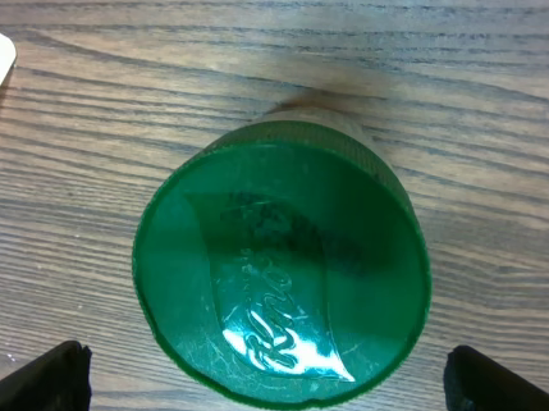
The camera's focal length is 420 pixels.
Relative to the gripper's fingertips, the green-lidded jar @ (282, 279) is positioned 0 cm right, 2 cm up and 0 cm forward.
